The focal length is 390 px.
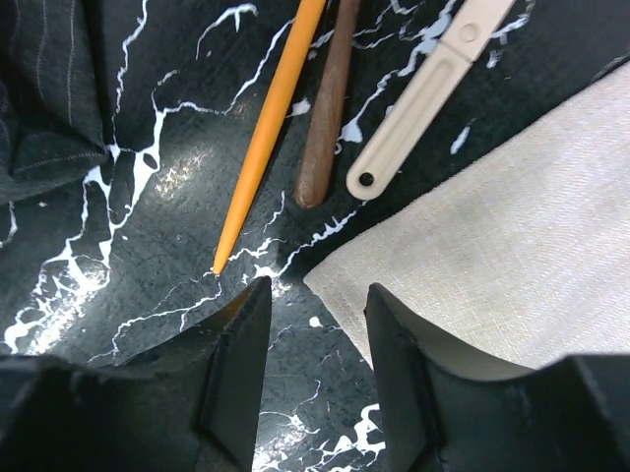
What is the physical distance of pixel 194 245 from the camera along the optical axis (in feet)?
0.547

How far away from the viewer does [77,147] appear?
146mm

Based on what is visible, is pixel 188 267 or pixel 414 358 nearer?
pixel 414 358

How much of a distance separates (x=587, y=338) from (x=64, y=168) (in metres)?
0.217

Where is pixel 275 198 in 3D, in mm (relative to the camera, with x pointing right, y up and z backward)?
(-18, 17, -156)

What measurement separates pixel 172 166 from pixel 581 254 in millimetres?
165

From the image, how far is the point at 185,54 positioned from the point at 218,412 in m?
0.126

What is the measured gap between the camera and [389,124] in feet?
0.446

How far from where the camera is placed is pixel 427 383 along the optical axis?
0.216ft

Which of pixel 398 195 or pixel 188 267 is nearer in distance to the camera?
pixel 398 195

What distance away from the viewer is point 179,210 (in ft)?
0.533

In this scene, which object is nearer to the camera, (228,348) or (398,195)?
(228,348)

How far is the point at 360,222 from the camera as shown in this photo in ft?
0.508

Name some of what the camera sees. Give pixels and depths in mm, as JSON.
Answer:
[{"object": "utensils", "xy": [325, 109], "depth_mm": 135}, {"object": "table", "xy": [149, 256], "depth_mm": 171}, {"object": "napkin", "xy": [492, 226], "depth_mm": 148}]

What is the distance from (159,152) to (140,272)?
56 millimetres

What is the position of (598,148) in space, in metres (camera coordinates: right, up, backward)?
(0.098, 0.032, -0.134)

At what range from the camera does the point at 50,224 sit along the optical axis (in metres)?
0.172

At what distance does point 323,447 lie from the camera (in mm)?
195
